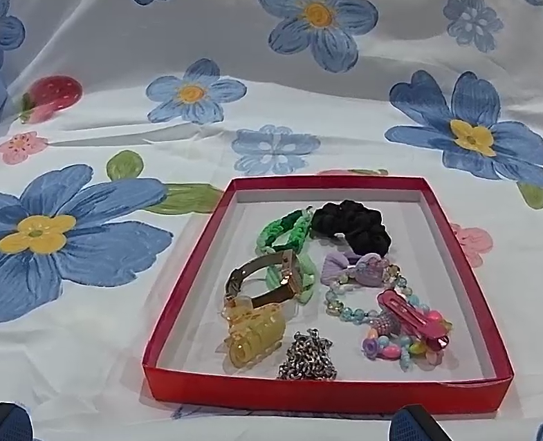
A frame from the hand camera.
**What's the camera's distance to the surface at [402, 427]?**
The surface at [402, 427] sits about 99 millimeters away.

**Which lies at a shorter distance from the camera: the surface at [11, 324] or the surface at [522, 30]?**
That would be the surface at [11, 324].

**Nearer to camera: the surface at [141, 187], or the surface at [131, 54]?**
I'd say the surface at [141, 187].

**What is the depth value of the surface at [407, 81]?**
It's about 627 millimeters away.

**What's the camera's distance to the surface at [235, 96]?**
Its depth is about 608 millimeters.

**Please compute the straight-line distance between the surface at [11, 324] and the surface at [131, 54].**
The distance is about 484 millimeters.

**Could you work out the distance between the surface at [141, 187] and the surface at [522, 30]?**
Just about 688 millimeters.

